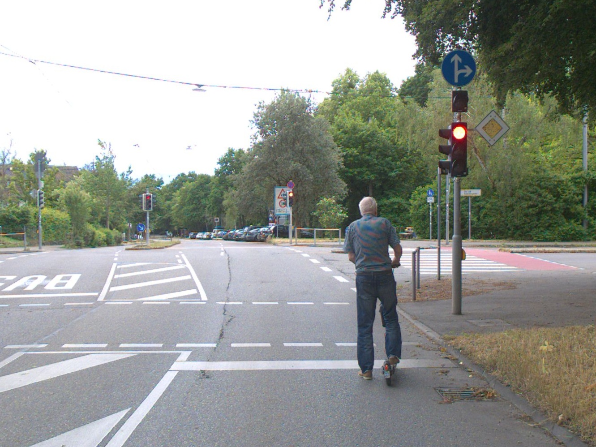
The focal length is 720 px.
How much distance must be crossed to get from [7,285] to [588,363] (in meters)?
14.9

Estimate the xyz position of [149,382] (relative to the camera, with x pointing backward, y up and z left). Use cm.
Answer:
(-713, -149, 145)

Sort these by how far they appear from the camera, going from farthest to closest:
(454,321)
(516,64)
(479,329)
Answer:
(516,64) > (454,321) > (479,329)

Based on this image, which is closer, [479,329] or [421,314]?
[479,329]

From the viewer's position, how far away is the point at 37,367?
7809 millimetres

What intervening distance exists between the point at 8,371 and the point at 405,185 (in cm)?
6666

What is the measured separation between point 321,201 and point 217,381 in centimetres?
4166

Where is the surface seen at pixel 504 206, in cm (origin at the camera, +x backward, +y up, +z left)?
(-4286, 96, -1237)

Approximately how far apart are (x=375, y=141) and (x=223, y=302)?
48.1m

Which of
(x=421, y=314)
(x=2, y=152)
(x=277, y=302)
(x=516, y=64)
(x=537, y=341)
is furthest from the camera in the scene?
(x=2, y=152)

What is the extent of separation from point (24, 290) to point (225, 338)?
27.8ft

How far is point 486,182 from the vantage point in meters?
44.9

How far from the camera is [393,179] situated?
60.9m

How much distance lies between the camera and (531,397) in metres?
6.17

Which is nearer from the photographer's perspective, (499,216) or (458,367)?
(458,367)

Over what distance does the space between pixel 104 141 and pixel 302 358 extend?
5064 centimetres

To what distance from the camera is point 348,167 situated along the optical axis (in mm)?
61224

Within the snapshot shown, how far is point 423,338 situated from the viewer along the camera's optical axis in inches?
395

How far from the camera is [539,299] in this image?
45.3 ft

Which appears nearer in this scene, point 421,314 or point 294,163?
point 421,314

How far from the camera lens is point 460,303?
13830 millimetres

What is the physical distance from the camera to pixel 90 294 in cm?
1581

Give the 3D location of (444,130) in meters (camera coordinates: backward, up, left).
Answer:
(-44.34, 5.47, -9.04)
